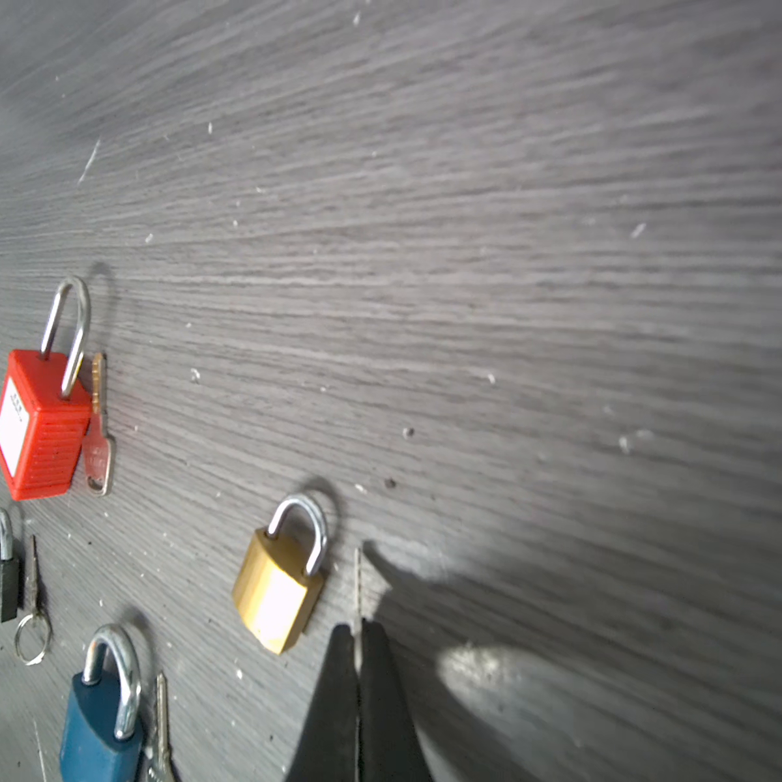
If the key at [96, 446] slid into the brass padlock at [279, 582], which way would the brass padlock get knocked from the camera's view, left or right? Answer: right
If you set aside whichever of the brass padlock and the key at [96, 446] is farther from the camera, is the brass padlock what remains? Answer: yes
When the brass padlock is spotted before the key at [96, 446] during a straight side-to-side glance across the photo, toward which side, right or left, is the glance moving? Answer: left
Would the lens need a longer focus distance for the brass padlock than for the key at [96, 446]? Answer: no
